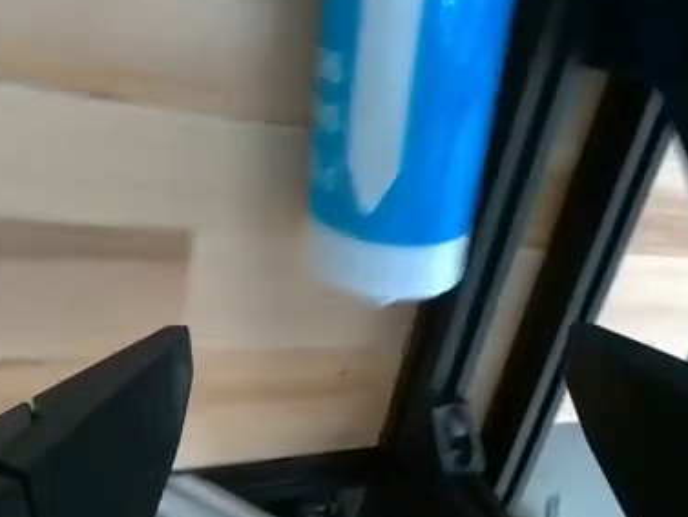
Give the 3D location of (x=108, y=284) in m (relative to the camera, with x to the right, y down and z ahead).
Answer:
(-0.069, 0.007, 0.172)

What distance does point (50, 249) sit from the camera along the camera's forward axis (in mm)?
162

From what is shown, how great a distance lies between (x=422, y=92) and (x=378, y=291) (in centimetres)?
5.1

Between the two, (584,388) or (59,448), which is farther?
(584,388)

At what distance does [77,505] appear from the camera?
67mm

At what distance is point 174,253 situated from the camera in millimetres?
176

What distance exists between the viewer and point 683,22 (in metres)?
0.144

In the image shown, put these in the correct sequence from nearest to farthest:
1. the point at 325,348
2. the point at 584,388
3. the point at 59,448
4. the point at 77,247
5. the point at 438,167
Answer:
1. the point at 59,448
2. the point at 584,388
3. the point at 438,167
4. the point at 77,247
5. the point at 325,348

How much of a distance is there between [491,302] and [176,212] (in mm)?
109

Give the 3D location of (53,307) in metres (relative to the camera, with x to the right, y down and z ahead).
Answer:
(-0.084, 0.014, 0.169)

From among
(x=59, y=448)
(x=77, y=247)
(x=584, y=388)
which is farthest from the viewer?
(x=77, y=247)

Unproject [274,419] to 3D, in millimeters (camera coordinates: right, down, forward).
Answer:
(-26, 59, 217)

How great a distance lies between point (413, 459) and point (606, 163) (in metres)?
0.129

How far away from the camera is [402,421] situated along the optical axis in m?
0.233

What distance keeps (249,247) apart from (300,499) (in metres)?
0.107

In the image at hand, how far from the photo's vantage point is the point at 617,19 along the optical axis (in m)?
0.168

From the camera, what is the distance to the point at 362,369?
22.2cm

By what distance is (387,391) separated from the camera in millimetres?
234

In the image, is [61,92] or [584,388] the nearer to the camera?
[584,388]

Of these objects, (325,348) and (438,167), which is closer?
(438,167)

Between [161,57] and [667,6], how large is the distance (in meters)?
0.129

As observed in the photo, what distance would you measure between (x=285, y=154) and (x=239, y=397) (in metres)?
0.088

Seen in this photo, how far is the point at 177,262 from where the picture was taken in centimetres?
17.8
